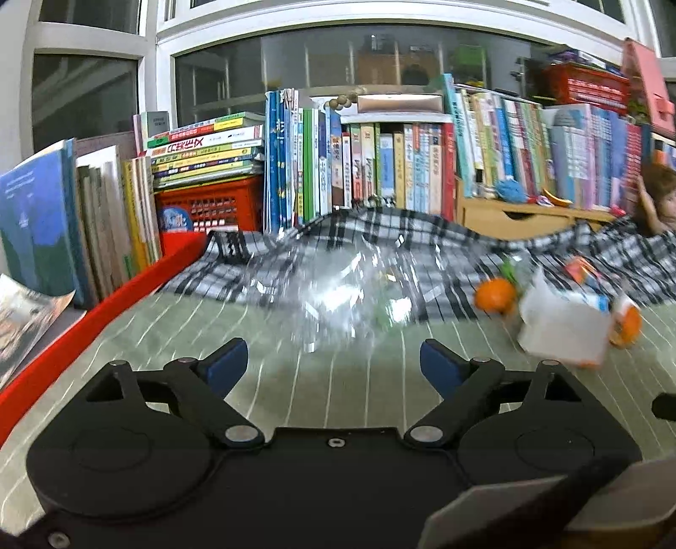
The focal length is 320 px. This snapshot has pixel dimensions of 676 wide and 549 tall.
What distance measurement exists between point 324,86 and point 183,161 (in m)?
0.435

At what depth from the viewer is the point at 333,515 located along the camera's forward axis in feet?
0.126

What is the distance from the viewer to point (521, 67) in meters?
0.628

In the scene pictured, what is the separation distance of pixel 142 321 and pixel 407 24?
812 mm

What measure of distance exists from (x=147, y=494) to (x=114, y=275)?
1.692 ft

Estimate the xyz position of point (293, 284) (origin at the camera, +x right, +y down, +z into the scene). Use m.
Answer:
(-0.038, 0.017, 0.289)

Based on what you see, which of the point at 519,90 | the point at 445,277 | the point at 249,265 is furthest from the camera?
the point at 519,90

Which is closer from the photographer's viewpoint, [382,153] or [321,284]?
[321,284]

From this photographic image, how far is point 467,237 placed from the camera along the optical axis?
520mm

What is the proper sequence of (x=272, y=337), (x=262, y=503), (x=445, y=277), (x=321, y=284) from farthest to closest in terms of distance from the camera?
1. (x=445, y=277)
2. (x=272, y=337)
3. (x=321, y=284)
4. (x=262, y=503)

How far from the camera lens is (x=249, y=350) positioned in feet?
0.942

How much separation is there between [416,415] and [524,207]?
0.475m

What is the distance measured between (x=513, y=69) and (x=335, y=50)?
48.9 cm

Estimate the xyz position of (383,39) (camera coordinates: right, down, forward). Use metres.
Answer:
(0.125, -0.595, 0.666)

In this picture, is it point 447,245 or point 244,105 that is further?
point 244,105

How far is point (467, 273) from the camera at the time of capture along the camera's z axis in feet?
1.464

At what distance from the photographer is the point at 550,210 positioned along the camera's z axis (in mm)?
503

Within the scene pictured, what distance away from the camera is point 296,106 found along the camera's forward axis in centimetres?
49.9

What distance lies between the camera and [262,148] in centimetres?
53.3

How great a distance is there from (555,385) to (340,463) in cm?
7.0

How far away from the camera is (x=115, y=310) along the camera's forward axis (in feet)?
1.053

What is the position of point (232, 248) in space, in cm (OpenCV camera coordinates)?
(-17.0, -2.9, 50.5)
